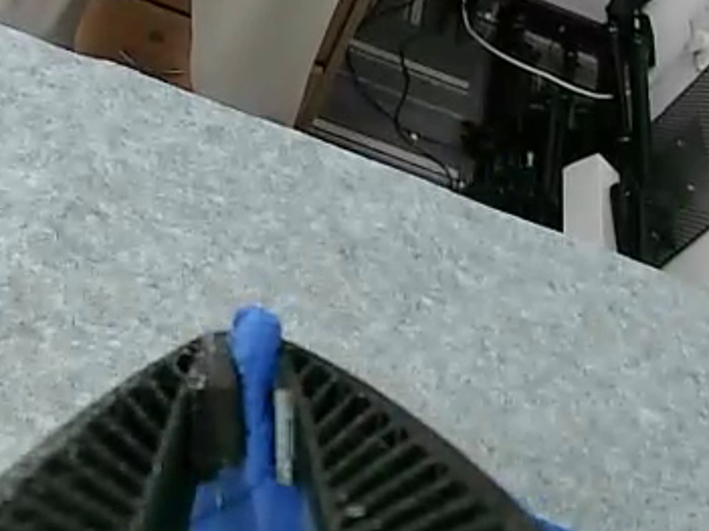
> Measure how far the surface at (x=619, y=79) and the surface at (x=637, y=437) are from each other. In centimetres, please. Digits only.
97.8
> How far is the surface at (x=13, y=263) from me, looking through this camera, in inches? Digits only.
18.0
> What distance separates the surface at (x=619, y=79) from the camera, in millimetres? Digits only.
1384
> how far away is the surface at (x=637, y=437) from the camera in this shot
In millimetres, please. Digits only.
509
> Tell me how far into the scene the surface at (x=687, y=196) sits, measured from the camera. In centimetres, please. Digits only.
122.1
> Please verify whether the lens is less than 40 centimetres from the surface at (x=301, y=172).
No.
